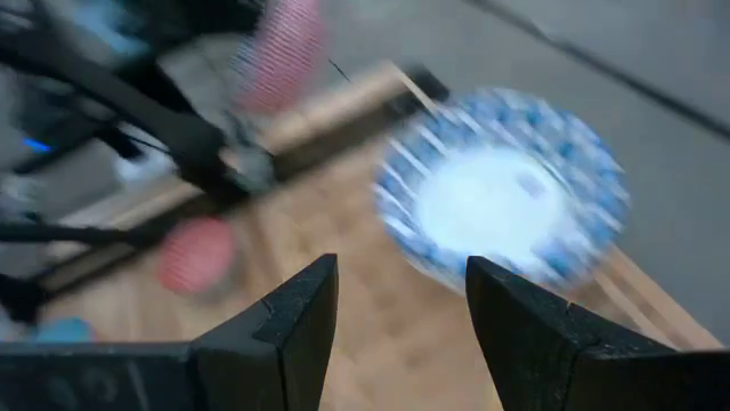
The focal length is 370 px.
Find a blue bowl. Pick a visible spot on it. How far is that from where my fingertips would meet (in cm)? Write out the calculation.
Where the fingertips would meet: at (407, 269), depth: about 10.9 cm
Blue bowl: at (538, 154), depth: about 31.2 cm
Ahead = object depth - fingertip depth = 31.2 - 10.9 = 20.3 cm
Right of the fingertips: about 13.1 cm
Down from the fingertips: about -6.2 cm
Straight-line distance = sqrt(ahead^2 + right^2 + down^2) = sqrt(20.3^2 + 13.1^2 + (-6.2)^2) = 24.9 cm
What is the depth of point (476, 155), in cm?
34.8
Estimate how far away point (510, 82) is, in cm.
176.7
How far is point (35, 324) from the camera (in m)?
0.609
